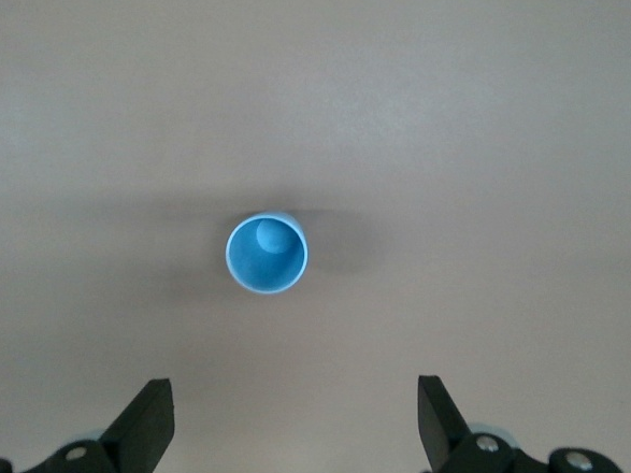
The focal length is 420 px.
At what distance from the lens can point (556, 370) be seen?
0.526m

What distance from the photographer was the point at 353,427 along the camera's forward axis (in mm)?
548

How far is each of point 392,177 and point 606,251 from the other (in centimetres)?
27.6

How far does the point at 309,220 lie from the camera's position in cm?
49.1

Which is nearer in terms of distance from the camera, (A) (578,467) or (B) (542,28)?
(A) (578,467)

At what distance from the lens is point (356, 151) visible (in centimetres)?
47.1

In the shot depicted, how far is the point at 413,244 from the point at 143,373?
37.9cm

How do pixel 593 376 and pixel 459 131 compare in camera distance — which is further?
pixel 593 376

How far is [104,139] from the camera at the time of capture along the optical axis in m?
0.474

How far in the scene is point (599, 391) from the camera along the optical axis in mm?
532

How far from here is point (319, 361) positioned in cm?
52.9

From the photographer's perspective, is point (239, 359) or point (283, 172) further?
point (239, 359)

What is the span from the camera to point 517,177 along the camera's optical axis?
1.554 ft

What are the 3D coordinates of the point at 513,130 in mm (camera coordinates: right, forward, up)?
(223, 462, 120)

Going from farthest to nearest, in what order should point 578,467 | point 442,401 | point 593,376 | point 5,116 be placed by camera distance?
point 593,376 → point 5,116 → point 442,401 → point 578,467

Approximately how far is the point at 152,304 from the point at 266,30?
0.348 metres

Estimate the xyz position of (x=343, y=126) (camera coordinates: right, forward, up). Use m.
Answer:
(0.031, 0.465, 0.124)

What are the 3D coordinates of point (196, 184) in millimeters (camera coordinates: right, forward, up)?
(-138, 484, 60)

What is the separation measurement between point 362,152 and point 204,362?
1.076 ft

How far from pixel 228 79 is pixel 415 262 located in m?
0.301

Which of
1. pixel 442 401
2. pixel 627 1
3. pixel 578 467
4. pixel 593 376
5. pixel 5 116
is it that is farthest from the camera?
pixel 593 376

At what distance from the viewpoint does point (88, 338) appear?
0.528 metres

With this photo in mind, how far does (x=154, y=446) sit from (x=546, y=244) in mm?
488
